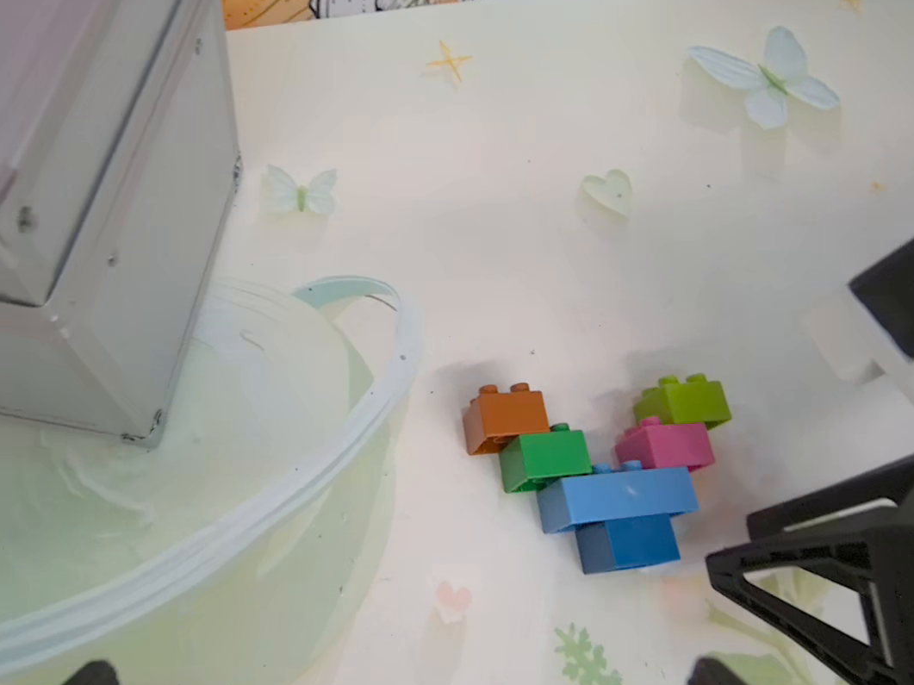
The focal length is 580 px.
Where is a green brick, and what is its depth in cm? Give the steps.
Position in the image: (680, 400)
Edge pixels: (643, 394), (727, 404)
Size in the image = sqrt((727 - 643)^2 + (404 - 394)^2) = 85 px
Real size: about 4.2 cm
Distance from the camera = focal length * real size / size in the image = 580 * 4.2 / 85 = 28.7 cm
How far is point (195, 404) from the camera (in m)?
0.284
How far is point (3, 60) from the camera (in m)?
0.147
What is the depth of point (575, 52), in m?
0.421
